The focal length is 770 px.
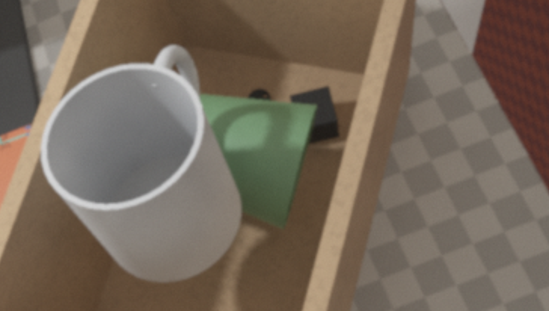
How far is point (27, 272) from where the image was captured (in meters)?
0.467

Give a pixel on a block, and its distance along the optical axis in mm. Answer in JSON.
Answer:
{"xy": [323, 115], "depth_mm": 594}

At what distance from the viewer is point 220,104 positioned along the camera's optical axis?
1.692 ft

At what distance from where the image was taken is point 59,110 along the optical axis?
16.22 inches

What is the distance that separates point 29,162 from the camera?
45.4 cm

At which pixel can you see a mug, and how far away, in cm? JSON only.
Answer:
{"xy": [133, 156], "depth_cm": 48.4}

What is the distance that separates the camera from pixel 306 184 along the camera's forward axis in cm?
60.7

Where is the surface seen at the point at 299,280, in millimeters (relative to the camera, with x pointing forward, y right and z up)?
(578, 19, -93)

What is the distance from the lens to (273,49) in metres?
0.636

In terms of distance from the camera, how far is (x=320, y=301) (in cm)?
40.2

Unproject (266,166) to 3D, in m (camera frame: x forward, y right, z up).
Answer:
(0.494, -0.006, -0.007)

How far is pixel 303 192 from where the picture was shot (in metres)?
0.605
